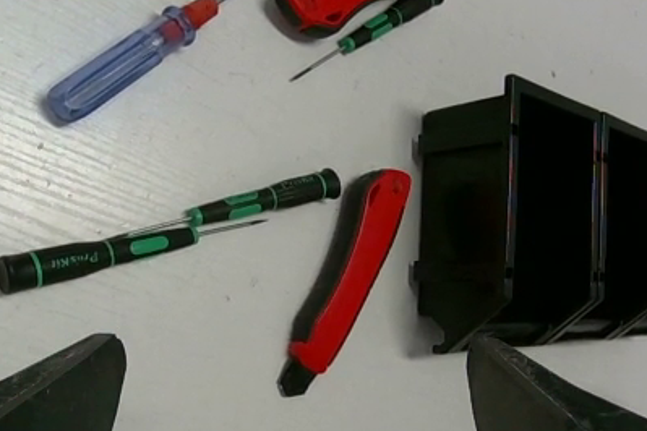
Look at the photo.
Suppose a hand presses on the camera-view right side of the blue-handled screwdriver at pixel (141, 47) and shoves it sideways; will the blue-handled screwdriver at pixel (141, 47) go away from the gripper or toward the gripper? away from the gripper
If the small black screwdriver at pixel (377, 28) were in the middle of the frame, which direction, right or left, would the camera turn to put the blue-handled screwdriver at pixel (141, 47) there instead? left
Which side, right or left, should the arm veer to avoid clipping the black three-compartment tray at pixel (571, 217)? left
